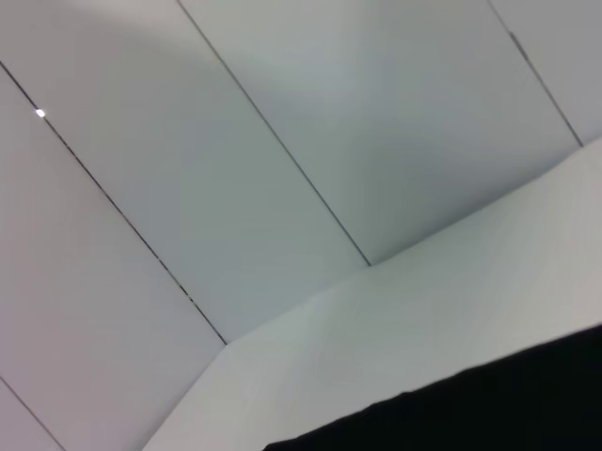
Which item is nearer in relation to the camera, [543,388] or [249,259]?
[543,388]

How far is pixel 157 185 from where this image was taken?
1102 millimetres

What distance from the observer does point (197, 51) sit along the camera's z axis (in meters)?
0.973

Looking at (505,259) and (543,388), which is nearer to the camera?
(543,388)

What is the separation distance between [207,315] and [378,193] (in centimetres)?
46.8

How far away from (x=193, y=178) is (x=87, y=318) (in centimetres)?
31.4

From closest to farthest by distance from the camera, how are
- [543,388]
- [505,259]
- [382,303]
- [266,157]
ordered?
[543,388]
[505,259]
[382,303]
[266,157]

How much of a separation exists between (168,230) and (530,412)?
33.42 inches

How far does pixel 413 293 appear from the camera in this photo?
2.613 feet

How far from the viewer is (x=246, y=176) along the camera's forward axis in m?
1.040

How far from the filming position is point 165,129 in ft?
3.442

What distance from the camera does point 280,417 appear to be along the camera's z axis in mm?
722

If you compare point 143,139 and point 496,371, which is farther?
point 143,139

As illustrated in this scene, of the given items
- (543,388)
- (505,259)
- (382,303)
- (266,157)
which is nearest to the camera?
(543,388)

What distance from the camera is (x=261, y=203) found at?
1.054 meters

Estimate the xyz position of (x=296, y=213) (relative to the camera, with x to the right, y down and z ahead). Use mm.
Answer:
(-18, -24, 1041)

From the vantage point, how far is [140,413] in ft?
3.378

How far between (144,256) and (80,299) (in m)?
0.169

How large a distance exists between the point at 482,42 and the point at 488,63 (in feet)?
0.104

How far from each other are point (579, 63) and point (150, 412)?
0.910 meters

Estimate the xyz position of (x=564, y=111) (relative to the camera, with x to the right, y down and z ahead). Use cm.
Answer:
(38.2, -17.1, 85.0)

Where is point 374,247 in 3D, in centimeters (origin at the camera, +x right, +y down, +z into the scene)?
(12.3, 3.7, 102.3)

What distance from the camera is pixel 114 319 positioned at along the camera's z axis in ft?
3.481
